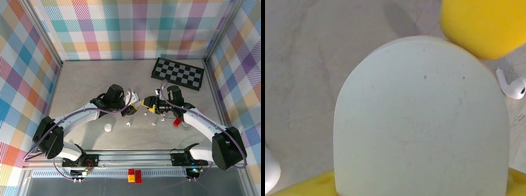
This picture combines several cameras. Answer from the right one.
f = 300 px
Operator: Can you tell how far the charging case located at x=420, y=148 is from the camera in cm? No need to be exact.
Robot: Roughly 7 centimetres.
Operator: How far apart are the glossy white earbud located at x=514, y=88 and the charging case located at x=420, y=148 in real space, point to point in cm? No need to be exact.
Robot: Roughly 20 centimetres.
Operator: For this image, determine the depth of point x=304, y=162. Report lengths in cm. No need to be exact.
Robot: 25 centimetres from the camera.
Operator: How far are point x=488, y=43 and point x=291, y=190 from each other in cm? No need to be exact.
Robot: I get 6 centimetres.
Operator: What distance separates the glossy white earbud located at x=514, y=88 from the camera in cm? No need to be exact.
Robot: Approximately 25 centimetres.
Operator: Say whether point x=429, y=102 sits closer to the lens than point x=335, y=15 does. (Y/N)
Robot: Y
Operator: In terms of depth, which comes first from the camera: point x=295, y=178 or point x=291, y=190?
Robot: The closer one is point x=291, y=190.
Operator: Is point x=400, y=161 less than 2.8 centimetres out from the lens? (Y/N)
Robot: N
